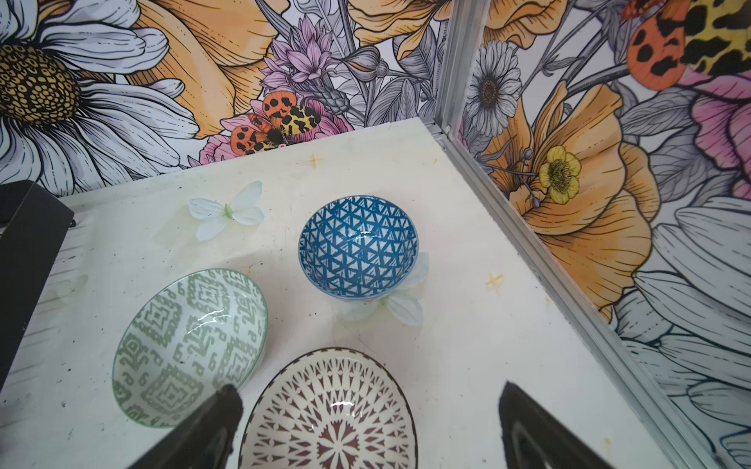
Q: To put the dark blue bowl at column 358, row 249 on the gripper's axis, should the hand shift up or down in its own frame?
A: Move the gripper down.
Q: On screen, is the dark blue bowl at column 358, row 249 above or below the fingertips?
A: In the 2D image, the dark blue bowl at column 358, row 249 is above the fingertips.
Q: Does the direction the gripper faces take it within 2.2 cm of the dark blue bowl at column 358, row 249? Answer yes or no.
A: No
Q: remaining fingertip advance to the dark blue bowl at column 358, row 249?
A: Close to 8.2 in.
